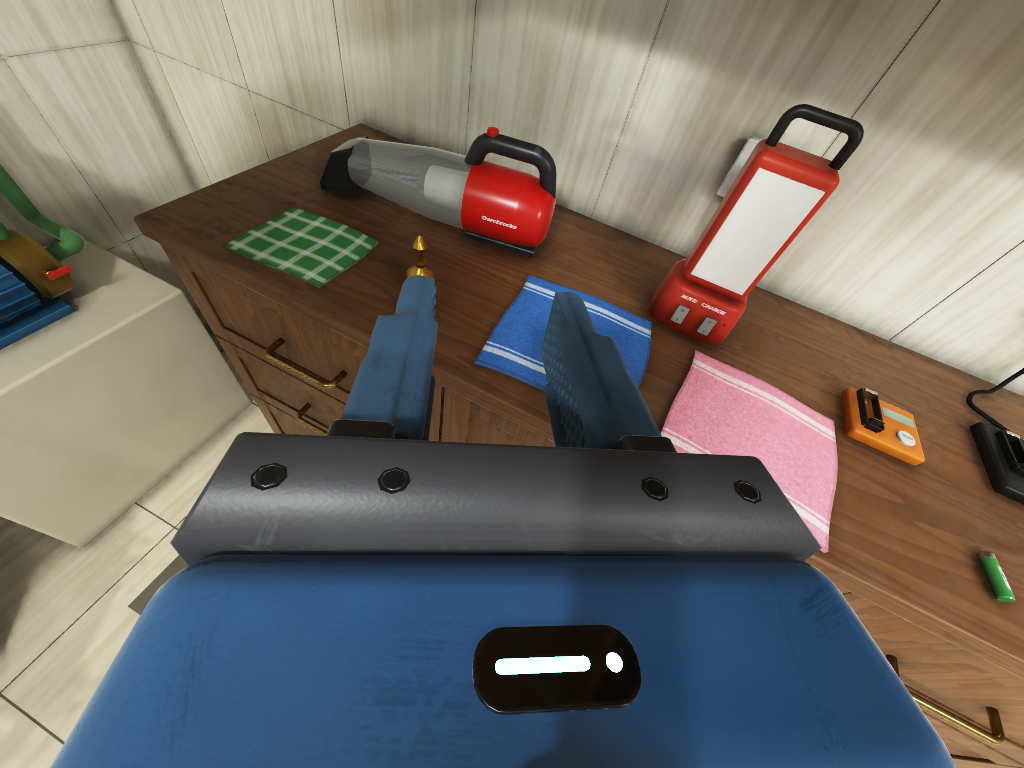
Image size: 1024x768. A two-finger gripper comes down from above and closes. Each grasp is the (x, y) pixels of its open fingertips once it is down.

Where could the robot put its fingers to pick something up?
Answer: [[960, 534], [1020, 622]]

